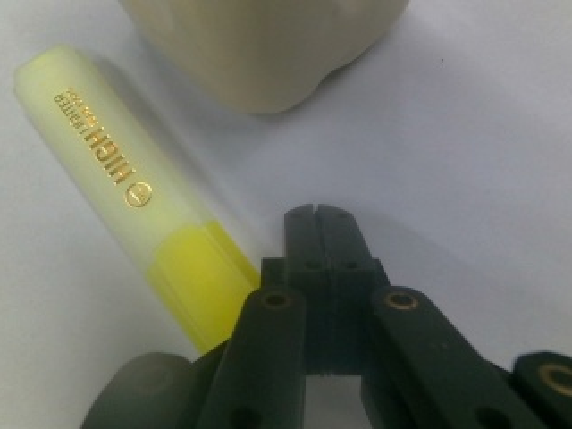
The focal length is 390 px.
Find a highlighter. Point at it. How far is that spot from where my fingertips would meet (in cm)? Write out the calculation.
Where the fingertips would meet: at (312, 236), depth: about 11.2 cm
Highlighter: at (193, 265), depth: about 10.4 cm
Forward = object depth - fingertip depth = 10.4 - 11.2 = -0.8 cm
Right of the fingertips: about -3.2 cm
Down from the fingertips: about 0.7 cm
Straight-line distance = sqrt(forward^2 + right^2 + down^2) = sqrt((-0.8)^2 + (-3.2)^2 + 0.7^2) = 3.4 cm
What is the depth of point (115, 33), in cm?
14.1
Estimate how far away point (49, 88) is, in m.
0.118
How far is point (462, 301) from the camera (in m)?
0.108
